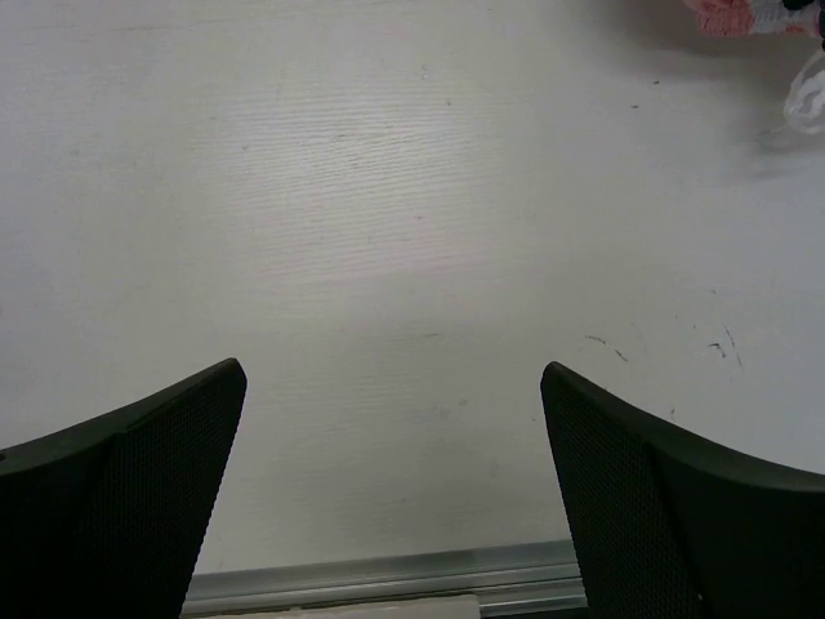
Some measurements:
Query: How far left or right of the fingertips is the pink cloth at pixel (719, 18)?
a: 7.4 inches right
b: 7.4 inches left
Result: a
Query: Is the pink cloth still farther away than 5 inches along the line the tool tip is pointing?
a: Yes
b: No
Result: a
